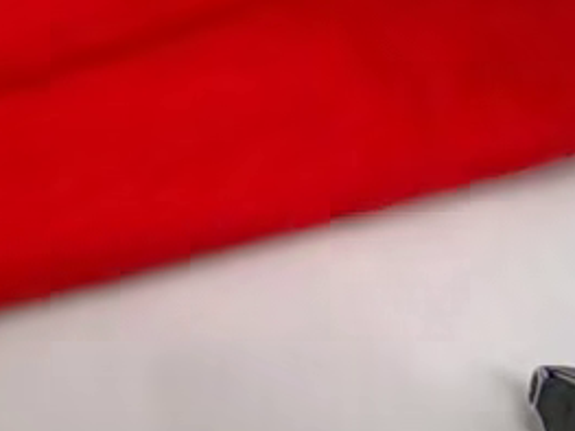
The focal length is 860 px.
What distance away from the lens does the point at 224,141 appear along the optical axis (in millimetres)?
127

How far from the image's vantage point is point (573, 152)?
117 millimetres

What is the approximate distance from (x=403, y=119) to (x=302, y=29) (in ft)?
0.07

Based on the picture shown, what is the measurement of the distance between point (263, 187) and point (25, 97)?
0.04 metres

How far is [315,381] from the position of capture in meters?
0.11

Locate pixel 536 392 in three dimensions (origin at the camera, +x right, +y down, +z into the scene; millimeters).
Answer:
(30, 21, 106)

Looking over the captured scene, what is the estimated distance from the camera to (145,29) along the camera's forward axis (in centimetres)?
13.2

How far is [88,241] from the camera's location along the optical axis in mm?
125

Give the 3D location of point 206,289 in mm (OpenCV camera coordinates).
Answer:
(-11, 10, 120)

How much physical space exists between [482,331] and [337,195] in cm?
2.7

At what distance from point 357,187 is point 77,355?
0.05m

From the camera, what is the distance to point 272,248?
0.395 feet

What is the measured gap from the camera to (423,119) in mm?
123

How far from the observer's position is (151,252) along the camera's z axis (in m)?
0.12

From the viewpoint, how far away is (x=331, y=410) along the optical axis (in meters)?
0.11

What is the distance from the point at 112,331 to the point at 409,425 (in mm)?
43

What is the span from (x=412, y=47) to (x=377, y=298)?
1.43 inches

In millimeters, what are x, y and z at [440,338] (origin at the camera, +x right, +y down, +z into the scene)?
(19, 16, 110)
